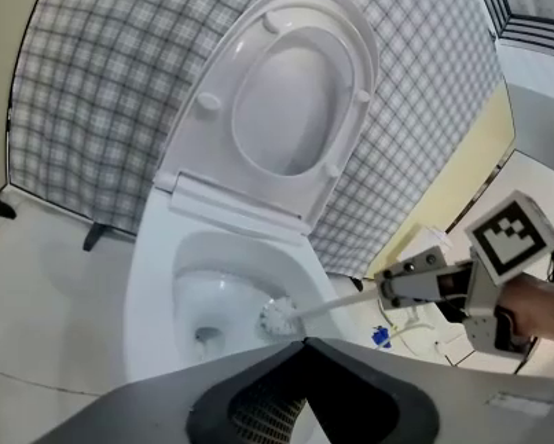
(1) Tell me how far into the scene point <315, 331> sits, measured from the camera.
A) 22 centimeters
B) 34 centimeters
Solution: B
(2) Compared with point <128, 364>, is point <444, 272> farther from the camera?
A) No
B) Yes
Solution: B
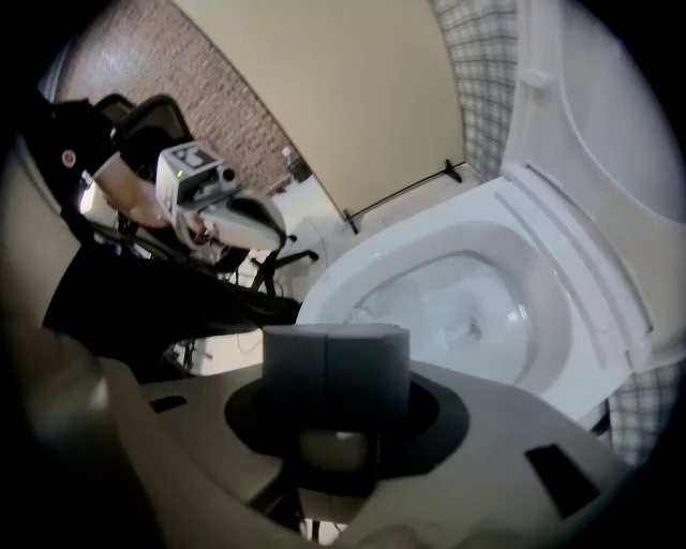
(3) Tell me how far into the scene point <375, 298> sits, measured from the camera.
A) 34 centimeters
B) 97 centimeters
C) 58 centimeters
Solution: A
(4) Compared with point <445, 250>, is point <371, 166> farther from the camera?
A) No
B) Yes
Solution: B
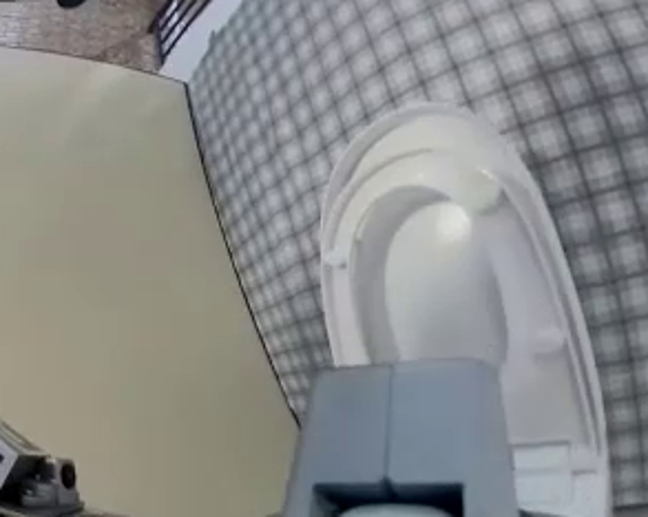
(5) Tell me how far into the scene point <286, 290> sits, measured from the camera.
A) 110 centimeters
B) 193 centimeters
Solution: A
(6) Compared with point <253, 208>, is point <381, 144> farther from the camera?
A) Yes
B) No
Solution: B
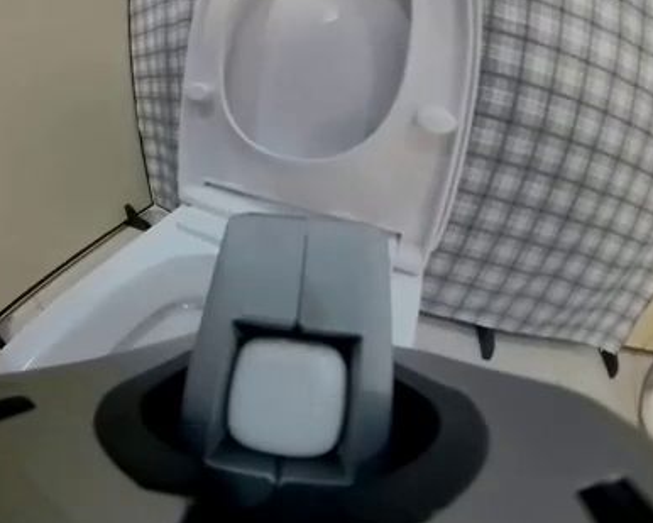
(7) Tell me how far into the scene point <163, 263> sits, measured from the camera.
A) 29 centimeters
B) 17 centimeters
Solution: A
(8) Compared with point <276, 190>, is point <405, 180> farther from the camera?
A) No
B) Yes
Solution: A
